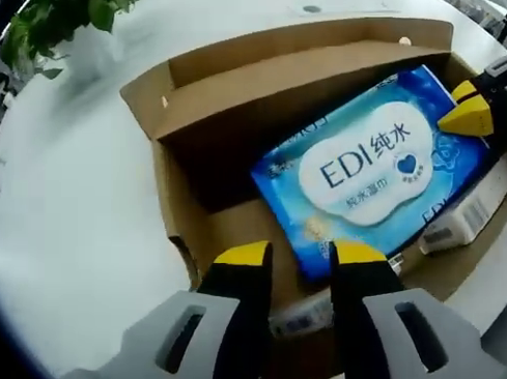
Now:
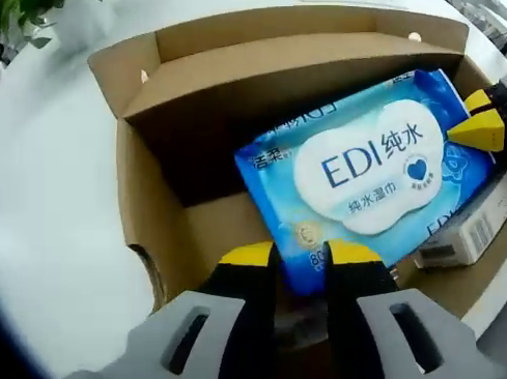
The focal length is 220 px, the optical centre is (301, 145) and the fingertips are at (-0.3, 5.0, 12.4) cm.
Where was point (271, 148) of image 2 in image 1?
[278, 161]
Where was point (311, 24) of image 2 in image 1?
[309, 40]
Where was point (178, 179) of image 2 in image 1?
[204, 188]
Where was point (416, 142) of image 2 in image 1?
[404, 139]
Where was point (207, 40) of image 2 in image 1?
[215, 65]
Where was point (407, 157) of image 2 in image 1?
[397, 154]
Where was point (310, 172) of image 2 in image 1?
[311, 177]
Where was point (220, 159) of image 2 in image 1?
[237, 169]
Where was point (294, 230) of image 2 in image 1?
[303, 225]
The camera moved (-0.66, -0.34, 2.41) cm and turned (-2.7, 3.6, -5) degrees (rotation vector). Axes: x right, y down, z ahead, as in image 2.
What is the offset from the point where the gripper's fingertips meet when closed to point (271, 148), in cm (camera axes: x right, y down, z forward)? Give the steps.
Same point in image 1: (278, 161)
Lens distortion: small
Without the rotation = (278, 161) rotated by (2.7, -3.6, 5) degrees = (263, 148)
Disparity in x = 263 - 271 = -8 px, too small to triangulate
Estimated depth ≈ 13.5 cm
Right of the camera = (x - centre x) · depth / focal length = (271 - 301) · 13.5 / 220 = -1.8 cm
Down from the camera = (y - centre y) · depth / focal length = (148 - 145) · 13.5 / 220 = 0.2 cm
From the fingertips = (right, down, depth) - fingertips = (-1.8, 0.2, 13.5) - (-0.3, 5.0, 12.4) = (-1.5, -4.8, 1.1) cm
Would closing now pinch that exact spot? no
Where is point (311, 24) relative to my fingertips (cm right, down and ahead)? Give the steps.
Same point in image 1: (309, 40)
Lens distortion: too large to triangulate
Estimated depth ≈ 24.8 cm
Right of the camera ≈ 1.3 cm
Down from the camera ≈ -15.4 cm
From the fingertips = (right, down, depth) - fingertips = (1.3, -15.4, 24.8) - (-0.3, 5.0, 12.4) = (1.6, -20.4, 12.4) cm
Would closing now pinch that exact spot? no
